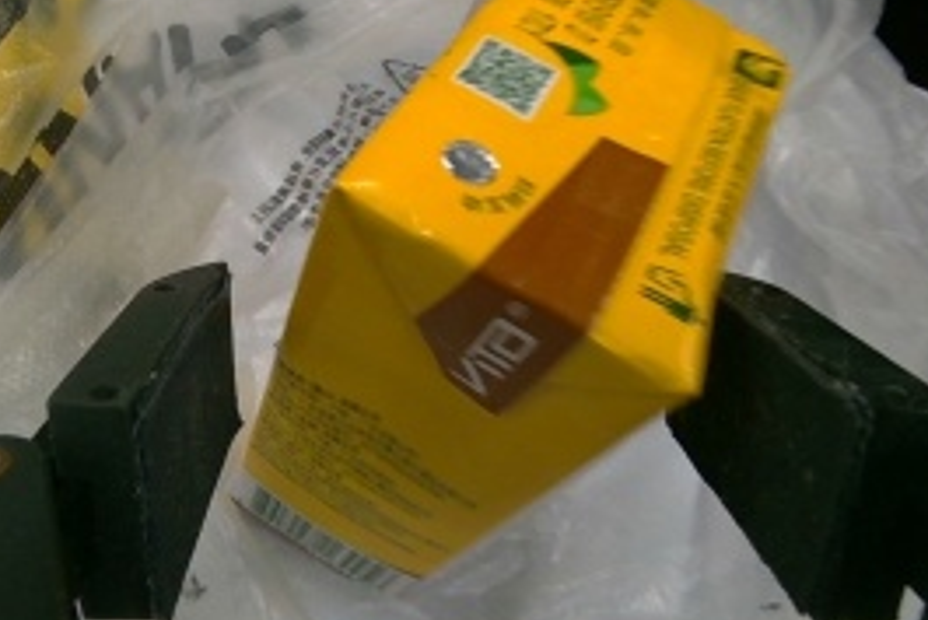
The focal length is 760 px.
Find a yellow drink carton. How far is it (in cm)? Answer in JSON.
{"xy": [495, 341], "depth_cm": 7.8}
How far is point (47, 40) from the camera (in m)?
0.152
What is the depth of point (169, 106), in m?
0.190
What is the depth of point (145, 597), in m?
0.074
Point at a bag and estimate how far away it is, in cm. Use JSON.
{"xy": [204, 36], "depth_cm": 19.7}
